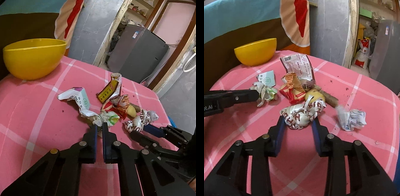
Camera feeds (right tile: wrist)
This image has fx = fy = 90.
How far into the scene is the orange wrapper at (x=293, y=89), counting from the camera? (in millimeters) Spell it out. One hundred thirty-five millimetres.
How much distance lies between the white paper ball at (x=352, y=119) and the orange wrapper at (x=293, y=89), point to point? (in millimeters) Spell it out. Ninety-two millimetres.
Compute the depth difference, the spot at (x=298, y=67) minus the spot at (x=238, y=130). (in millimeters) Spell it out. Forty-six millimetres.
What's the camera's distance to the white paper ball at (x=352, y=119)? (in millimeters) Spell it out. One hundred five millimetres.
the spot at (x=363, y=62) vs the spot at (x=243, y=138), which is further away The spot at (x=363, y=62).
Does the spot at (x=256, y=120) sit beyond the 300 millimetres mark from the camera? No.
